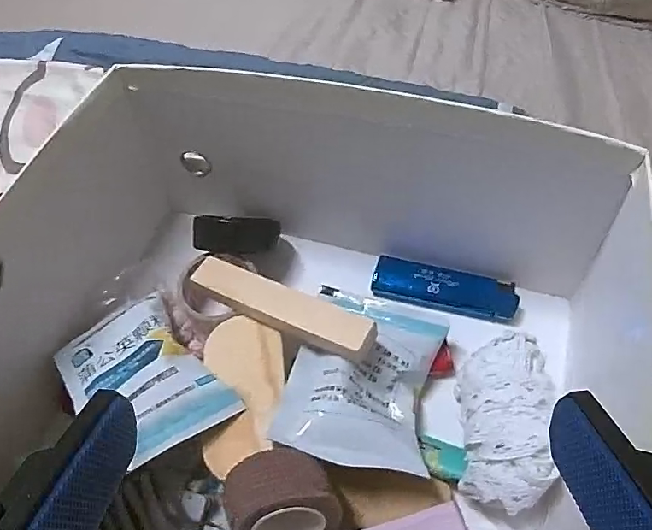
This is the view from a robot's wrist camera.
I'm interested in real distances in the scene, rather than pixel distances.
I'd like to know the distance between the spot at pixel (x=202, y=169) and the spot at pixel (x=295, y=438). It's about 16cm.
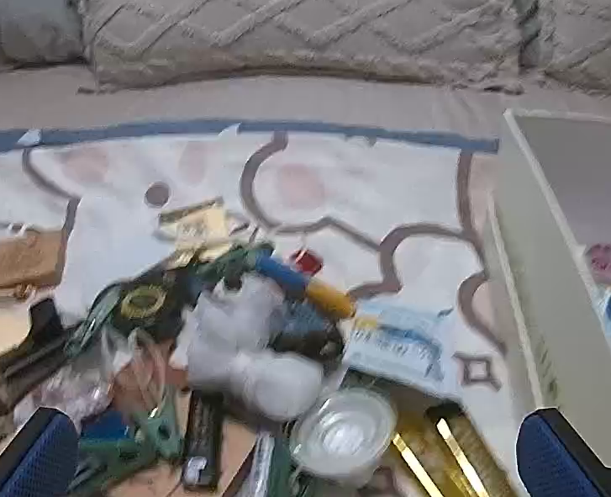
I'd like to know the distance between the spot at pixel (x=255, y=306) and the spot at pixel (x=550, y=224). It's about 16cm.
